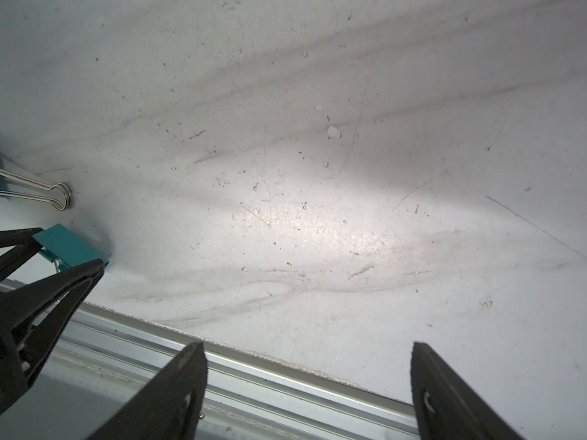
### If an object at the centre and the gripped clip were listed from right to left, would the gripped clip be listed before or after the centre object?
after

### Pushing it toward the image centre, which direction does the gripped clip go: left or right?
right

